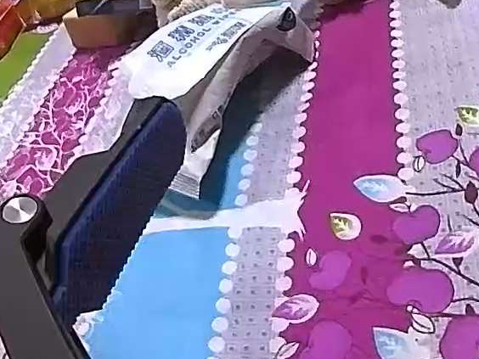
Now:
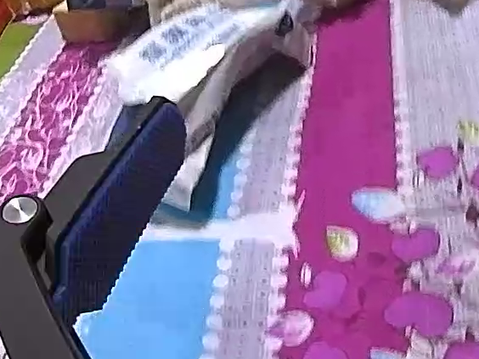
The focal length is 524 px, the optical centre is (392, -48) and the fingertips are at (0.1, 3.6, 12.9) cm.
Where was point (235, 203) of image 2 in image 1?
[243, 192]
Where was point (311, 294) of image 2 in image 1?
[316, 276]
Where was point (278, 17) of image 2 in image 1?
[280, 13]
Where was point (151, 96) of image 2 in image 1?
[153, 96]
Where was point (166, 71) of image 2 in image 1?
[174, 68]
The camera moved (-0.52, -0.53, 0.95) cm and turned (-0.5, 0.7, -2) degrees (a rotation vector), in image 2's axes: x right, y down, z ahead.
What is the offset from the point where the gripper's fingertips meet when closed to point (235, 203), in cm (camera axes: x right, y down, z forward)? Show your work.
Match in image 1: (243, 192)
Lens distortion: too large to triangulate
Depth by eye ≈ 19.8 cm
Right of the camera ≈ -6.7 cm
Down from the camera ≈ 10.7 cm
From the fingertips = (right, down, depth) − fingertips = (-6.7, 10.7, 19.8) − (0.1, 3.6, 12.9) = (-6.8, 7.1, 6.9) cm
Between the fingers? no
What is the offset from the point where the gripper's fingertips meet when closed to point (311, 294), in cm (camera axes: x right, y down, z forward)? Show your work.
Match in image 1: (316, 276)
Lens distortion: too large to triangulate
Depth by eye ≈ 15.6 cm
Right of the camera ≈ -2.9 cm
Down from the camera ≈ 12.2 cm
From the fingertips = (right, down, depth) − fingertips = (-2.9, 12.2, 15.6) − (0.1, 3.6, 12.9) = (-3.0, 8.6, 2.7) cm
Between the fingers? no
